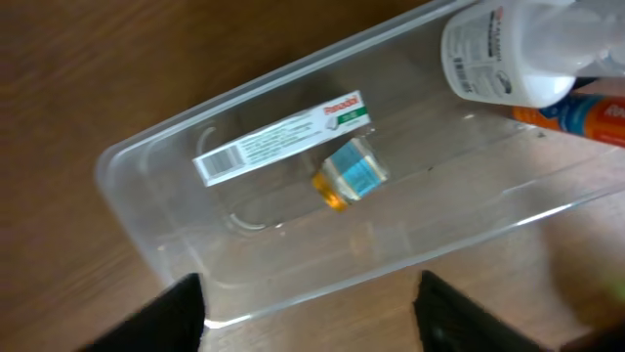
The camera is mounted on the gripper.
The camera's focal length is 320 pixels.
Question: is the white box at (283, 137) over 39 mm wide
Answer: nope

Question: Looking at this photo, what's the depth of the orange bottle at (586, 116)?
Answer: 190 mm

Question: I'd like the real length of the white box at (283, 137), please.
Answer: 122 mm

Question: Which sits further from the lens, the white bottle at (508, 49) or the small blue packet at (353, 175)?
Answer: the small blue packet

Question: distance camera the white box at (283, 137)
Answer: 213 mm

